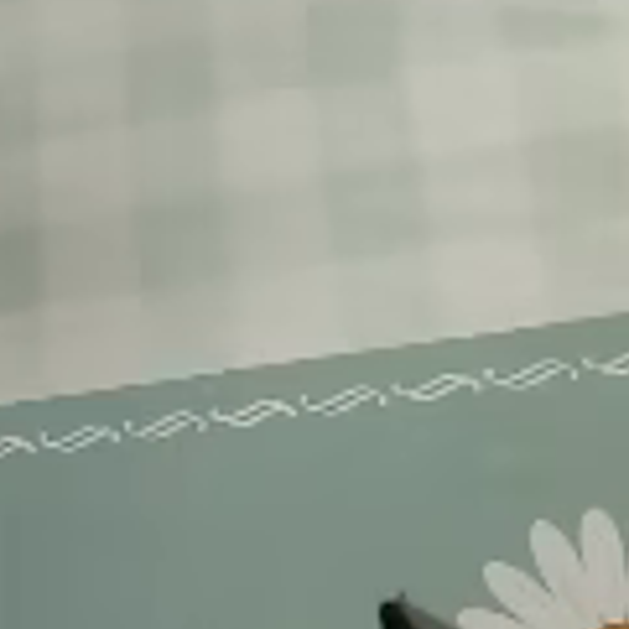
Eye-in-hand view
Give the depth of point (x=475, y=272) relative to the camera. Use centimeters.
48.9 cm.
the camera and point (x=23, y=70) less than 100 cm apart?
Yes.
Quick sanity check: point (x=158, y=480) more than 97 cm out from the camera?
No.
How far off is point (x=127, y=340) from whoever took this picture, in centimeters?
49.0 cm.
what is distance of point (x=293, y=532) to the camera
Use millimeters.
456 mm.
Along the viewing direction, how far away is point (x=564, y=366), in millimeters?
472 mm.
